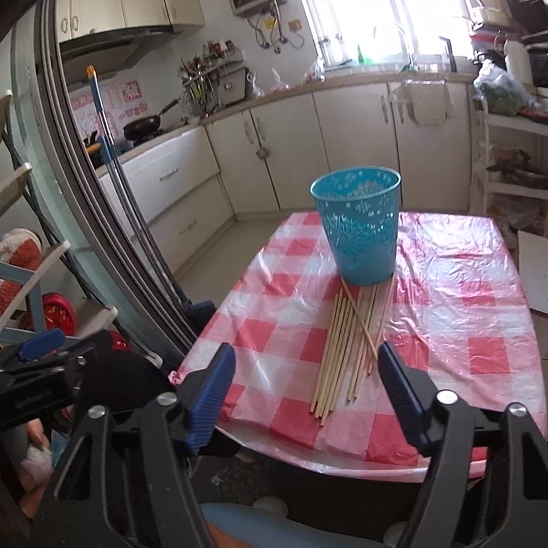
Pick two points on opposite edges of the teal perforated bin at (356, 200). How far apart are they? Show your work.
Actual size ≈ 10.5 cm
Edge pixels: (323, 226), (397, 226)
Size in pixels = 397 - 323 = 74 px
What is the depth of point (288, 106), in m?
1.098
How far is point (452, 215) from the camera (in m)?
0.498
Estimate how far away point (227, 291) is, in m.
1.211
